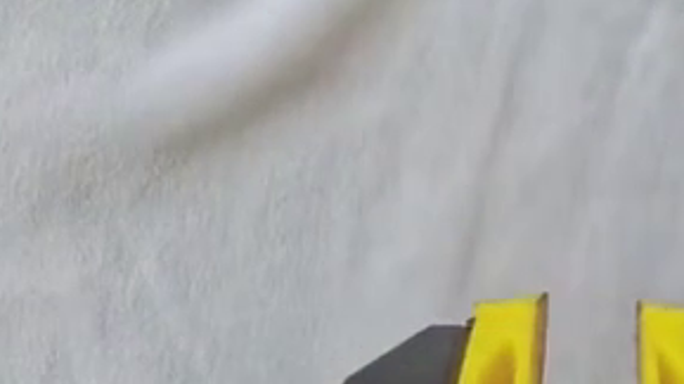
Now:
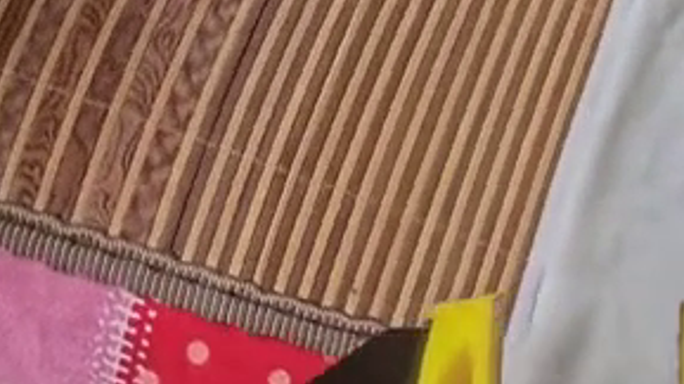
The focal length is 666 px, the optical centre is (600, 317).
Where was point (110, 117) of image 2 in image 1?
out of view
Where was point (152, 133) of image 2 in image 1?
out of view
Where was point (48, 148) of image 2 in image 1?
out of view
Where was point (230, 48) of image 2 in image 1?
out of view
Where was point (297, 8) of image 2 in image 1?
out of view
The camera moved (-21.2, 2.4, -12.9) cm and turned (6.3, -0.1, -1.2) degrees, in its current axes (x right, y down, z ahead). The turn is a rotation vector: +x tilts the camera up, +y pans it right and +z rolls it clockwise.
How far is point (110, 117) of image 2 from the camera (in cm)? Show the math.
In image 1: out of view, so can't triangulate
Depth by eye ≈ 16.3 cm
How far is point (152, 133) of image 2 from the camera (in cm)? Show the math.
In image 1: out of view, so can't triangulate
Depth by eye ≈ 17.0 cm
